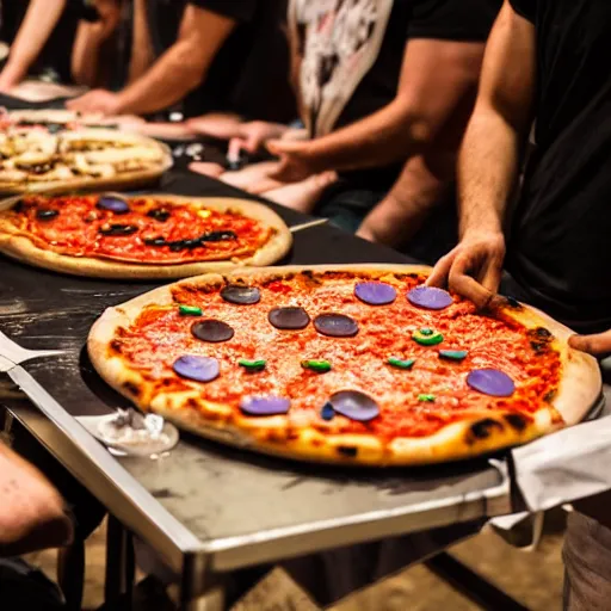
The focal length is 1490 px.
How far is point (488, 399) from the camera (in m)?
1.259
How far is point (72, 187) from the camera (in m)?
1.791
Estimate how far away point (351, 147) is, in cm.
195.4
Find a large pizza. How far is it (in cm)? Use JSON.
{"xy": [343, 365], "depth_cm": 131.1}
